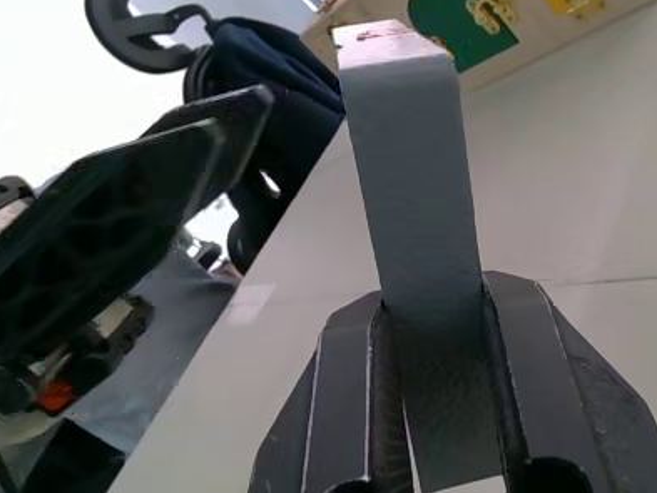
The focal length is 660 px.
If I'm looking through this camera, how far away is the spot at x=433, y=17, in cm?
about 51.9 centimetres
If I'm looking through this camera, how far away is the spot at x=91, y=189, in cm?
about 15.3 centimetres
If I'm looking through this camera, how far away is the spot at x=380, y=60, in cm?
about 8.6 centimetres
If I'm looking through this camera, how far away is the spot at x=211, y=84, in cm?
about 93.8 centimetres
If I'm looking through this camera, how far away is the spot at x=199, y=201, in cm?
about 16.5 centimetres
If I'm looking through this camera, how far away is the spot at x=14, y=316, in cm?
about 16.7 centimetres
